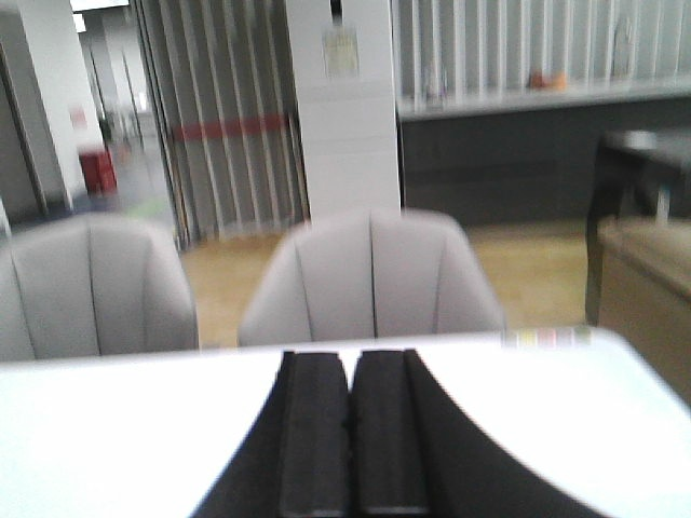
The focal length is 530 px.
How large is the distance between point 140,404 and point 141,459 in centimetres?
12.7

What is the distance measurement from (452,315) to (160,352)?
0.608m

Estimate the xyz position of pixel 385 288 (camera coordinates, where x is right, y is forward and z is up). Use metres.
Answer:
(0.085, 1.023, -0.081)

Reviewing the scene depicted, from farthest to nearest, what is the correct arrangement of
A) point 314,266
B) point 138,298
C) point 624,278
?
point 624,278, point 138,298, point 314,266

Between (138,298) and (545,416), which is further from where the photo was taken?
(138,298)

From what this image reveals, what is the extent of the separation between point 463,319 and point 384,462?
2.933 feet

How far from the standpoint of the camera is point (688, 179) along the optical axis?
156.8 cm

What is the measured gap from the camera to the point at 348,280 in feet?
3.380

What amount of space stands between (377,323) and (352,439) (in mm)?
954

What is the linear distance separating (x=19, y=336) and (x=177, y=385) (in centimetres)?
53.2

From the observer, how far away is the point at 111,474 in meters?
0.644

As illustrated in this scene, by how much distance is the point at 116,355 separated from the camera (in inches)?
46.38

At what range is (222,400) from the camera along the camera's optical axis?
2.519 feet

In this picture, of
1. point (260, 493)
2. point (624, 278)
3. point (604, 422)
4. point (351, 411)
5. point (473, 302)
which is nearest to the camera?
point (260, 493)

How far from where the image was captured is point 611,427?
2.128 feet

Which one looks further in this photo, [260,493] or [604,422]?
[604,422]

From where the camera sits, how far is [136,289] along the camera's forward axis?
1.143 metres

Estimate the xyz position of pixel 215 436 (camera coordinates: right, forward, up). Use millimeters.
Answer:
(-164, 694, -247)

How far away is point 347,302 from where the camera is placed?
103.1 centimetres

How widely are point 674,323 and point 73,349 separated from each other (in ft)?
4.528

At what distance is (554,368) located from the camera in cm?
77.5

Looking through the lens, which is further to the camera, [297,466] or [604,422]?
[604,422]

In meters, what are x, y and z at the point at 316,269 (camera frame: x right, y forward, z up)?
(-0.048, 1.024, -0.044)
